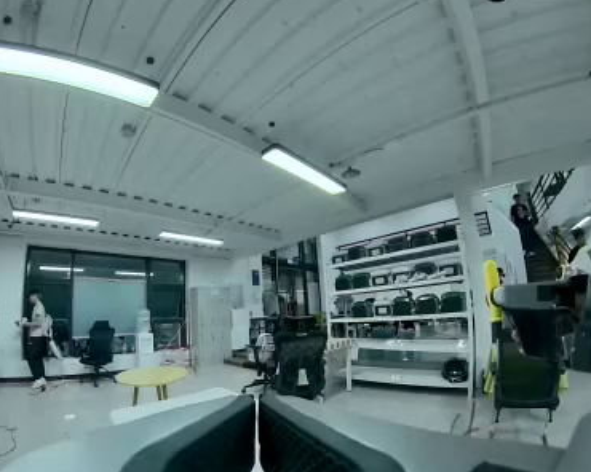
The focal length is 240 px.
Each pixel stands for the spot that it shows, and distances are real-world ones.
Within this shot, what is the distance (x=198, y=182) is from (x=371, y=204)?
277.1 centimetres

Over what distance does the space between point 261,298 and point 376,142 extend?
478.6 cm

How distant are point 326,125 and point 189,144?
54.96 inches

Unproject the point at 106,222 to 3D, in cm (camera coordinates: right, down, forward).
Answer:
(-343.4, -36.8, 364.2)

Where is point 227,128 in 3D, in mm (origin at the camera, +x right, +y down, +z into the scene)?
(-582, -990, 2075)

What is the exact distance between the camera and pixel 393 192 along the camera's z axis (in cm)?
385.6

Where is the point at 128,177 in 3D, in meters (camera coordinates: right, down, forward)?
(-2.061, -0.813, 2.611)

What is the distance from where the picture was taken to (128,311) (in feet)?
13.83

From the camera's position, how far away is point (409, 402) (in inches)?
95.05

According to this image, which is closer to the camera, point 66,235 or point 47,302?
point 47,302

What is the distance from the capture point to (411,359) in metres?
3.38

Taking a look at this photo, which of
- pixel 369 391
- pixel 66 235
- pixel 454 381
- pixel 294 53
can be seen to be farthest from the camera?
pixel 66 235

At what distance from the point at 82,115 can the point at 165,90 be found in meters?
0.84

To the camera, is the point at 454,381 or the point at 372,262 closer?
the point at 454,381

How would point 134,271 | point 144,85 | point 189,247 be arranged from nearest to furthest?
1. point 144,85
2. point 134,271
3. point 189,247

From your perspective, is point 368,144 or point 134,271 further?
point 134,271

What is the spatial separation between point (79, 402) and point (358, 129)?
191.47 inches

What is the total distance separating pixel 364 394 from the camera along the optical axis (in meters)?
2.82

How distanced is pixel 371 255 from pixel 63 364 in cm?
571.4

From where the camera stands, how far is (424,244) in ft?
10.58

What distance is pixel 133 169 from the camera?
2.49 m

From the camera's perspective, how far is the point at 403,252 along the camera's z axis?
332.4cm

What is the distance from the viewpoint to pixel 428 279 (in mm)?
2981
